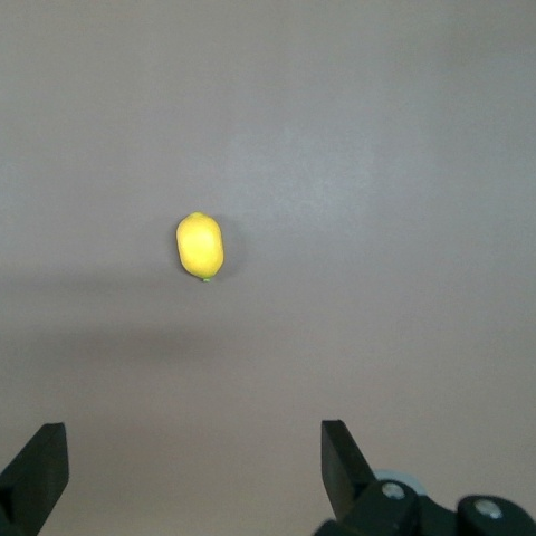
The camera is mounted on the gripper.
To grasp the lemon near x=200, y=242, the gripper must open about 5 cm.
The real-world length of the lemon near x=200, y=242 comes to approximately 9 cm.
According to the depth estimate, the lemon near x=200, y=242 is 54 cm from the camera.
